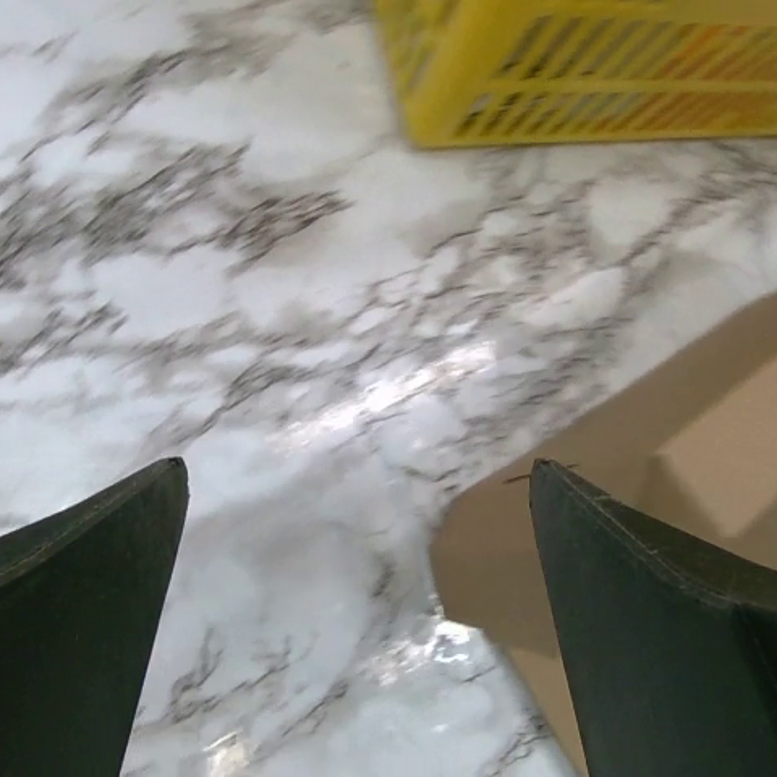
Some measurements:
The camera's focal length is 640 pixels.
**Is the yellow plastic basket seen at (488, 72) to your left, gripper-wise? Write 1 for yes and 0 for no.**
0

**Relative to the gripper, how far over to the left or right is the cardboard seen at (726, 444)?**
Right 10.6 cm

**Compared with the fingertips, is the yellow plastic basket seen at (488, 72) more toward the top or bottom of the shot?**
Top

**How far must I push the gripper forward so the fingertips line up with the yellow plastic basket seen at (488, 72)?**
19.2 cm

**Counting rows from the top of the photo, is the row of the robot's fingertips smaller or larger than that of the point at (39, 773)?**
Smaller

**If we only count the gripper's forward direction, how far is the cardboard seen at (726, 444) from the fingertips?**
2.5 cm

